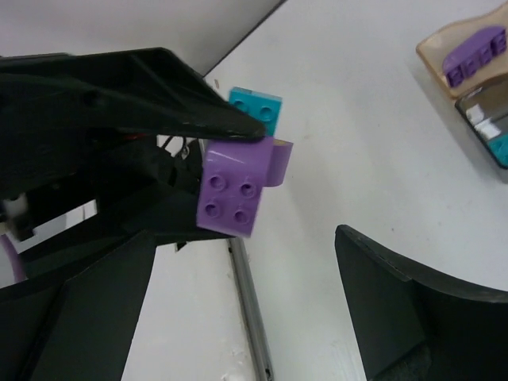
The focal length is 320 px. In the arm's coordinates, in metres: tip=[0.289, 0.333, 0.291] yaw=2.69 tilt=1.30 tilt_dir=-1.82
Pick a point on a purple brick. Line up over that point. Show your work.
Purple brick: pixel (234, 190)
Going straight down, the gripper lands at: (393, 277)
Gap right in the picture ≈ -0.008 m
Gap up in the picture ≈ 0.024 m
Picture right, in the arm's axes = (cos(yaw), sin(yaw)) = (cos(2.69), sin(2.69)) = (-0.900, 0.436)
Picture up, in the arm's axes = (-sin(yaw), cos(yaw)) = (-0.436, -0.900)
Move = gap right × picture right + gap up × picture up = -0.008 × (-0.900, 0.436) + 0.024 × (-0.436, -0.900) = (-0.003, -0.025) m
New position = tip + move = (0.289, 0.333) + (-0.003, -0.025) = (0.286, 0.308) m
Length of the move = √((-0.003)² + (-0.025)²) = 0.025 m
Lined up already (within 0.02 m)? 0.025 ≥ 0.02, so no
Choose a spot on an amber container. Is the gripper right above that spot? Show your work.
Amber container: pixel (464, 51)
Going straight down, the gripper lands at: (393, 277)
Gap right in the picture ≈ 0.118 m
Gap up in the picture ≈ 0.217 m
Picture right, in the arm's axes = (cos(yaw), sin(yaw)) = (cos(2.69), sin(2.69)) = (-0.900, 0.436)
Picture up, in the arm's axes = (-sin(yaw), cos(yaw)) = (-0.436, -0.900)
Move = gap right × picture right + gap up × picture up = 0.118 × (-0.900, 0.436) + 0.217 × (-0.436, -0.900) = (-0.201, -0.144) m
New position = tip + move = (0.289, 0.333) + (-0.201, -0.144) = (0.088, 0.189) m
Length of the move = √((-0.201)² + (-0.144)²) = 0.247 m
Lined up (within 0.02 m)? 0.247 ≥ 0.02, so no
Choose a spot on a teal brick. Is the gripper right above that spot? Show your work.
Teal brick: pixel (255, 107)
Going straight down, the gripper lands at: (393, 277)
Gap right in the picture ≈ 0.004 m
Gap up in the picture ≈ 0.071 m
Picture right, in the arm's axes = (cos(yaw), sin(yaw)) = (cos(2.69), sin(2.69)) = (-0.900, 0.436)
Picture up, in the arm's axes = (-sin(yaw), cos(yaw)) = (-0.436, -0.900)
Move = gap right × picture right + gap up × picture up = 0.004 × (-0.900, 0.436) + 0.071 × (-0.436, -0.900) = (-0.035, -0.062) m
New position = tip + move = (0.289, 0.333) + (-0.035, -0.062) = (0.254, 0.271) m
Length of the move = √((-0.035)² + (-0.062)²) = 0.071 m
Lined up (within 0.02 m)? 0.071 ≥ 0.02, so no
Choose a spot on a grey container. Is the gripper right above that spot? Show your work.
Grey container: pixel (491, 121)
Going straight down, the gripper lands at: (393, 277)
Gap right in the picture ≈ 0.122 m
Gap up in the picture ≈ 0.135 m
Picture right, in the arm's axes = (cos(yaw), sin(yaw)) = (cos(2.69), sin(2.69)) = (-0.900, 0.436)
Picture up, in the arm's axes = (-sin(yaw), cos(yaw)) = (-0.436, -0.900)
Move = gap right × picture right + gap up × picture up = 0.122 × (-0.900, 0.436) + 0.135 × (-0.436, -0.900) = (-0.169, -0.068) m
New position = tip + move = (0.289, 0.333) + (-0.169, -0.068) = (0.120, 0.265) m
Length of the move = √((-0.169)² + (-0.068)²) = 0.182 m
Lined up (within 0.02 m)? 0.182 ≥ 0.02, so no
